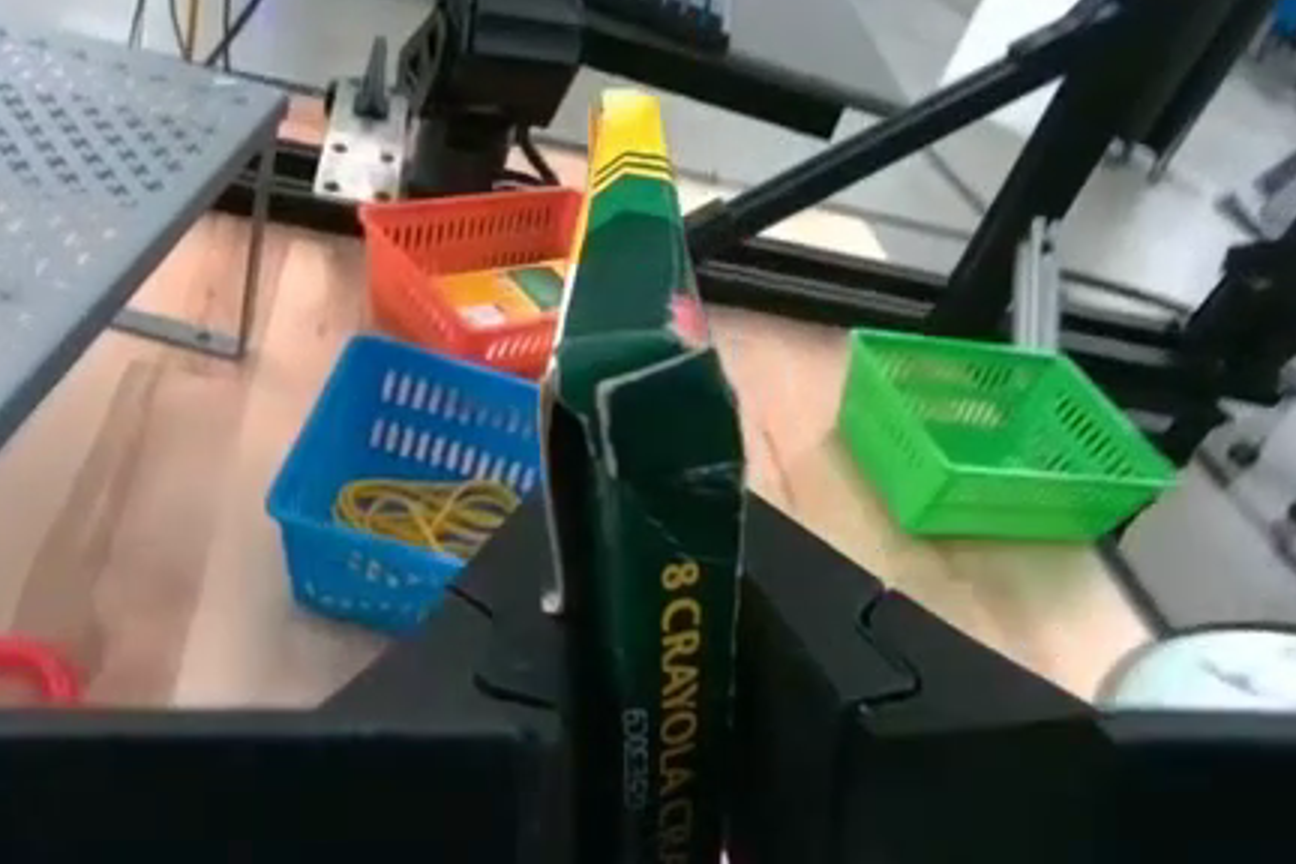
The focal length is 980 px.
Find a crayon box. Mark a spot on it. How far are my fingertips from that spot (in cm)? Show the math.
Where the fingertips would meet: pixel (638, 502), depth ≈ 11.0 cm
Crayon box: pixel (649, 460), depth ≈ 6.3 cm
Ahead = object depth − fingertip depth = 6.3 − 11.0 = -4.7 cm
Right of the fingertips ≈ -0.4 cm
Down from the fingertips ≈ -1.1 cm
Total distance = √(ahead² + right² + down²) = √((-4.7)² + (-0.4)² + (-1.1)²) = 4.8 cm
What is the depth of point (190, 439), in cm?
41.6
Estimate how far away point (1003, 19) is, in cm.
357.7
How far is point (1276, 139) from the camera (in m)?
3.849
